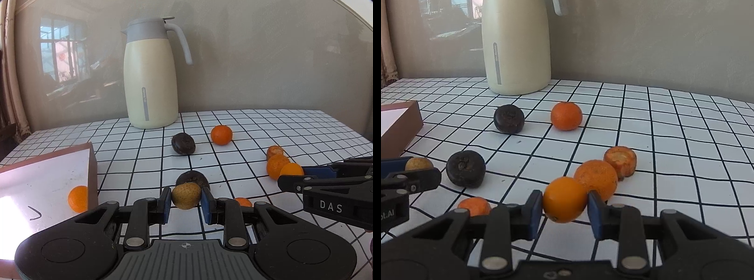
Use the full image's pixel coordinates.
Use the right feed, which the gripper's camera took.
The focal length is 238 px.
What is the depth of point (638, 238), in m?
0.07
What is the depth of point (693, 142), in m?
0.29
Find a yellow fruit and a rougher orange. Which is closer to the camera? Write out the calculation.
Yellow fruit: pixel (418, 164), depth ≈ 16.7 cm
Rougher orange: pixel (598, 178), depth ≈ 19.5 cm
Depths: 16.7 < 19.5
Answer: yellow fruit
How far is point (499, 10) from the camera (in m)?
0.36
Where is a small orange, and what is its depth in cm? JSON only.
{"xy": [474, 206], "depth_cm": 17.4}
